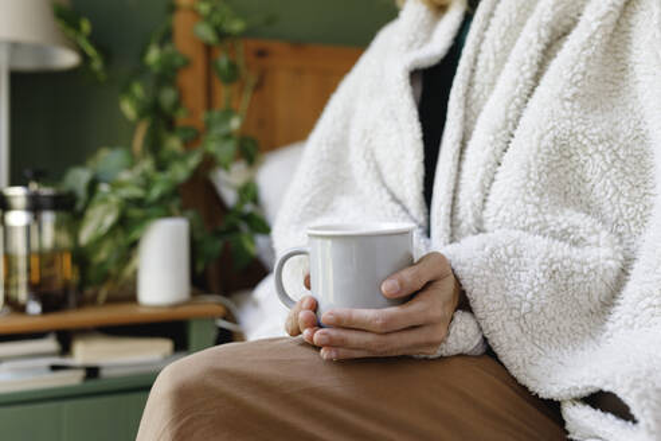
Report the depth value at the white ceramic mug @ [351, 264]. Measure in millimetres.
676
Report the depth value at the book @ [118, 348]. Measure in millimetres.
1121
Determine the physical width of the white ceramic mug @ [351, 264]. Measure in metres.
0.078
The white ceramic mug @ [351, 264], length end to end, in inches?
5.1
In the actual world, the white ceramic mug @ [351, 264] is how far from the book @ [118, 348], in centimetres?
57.9
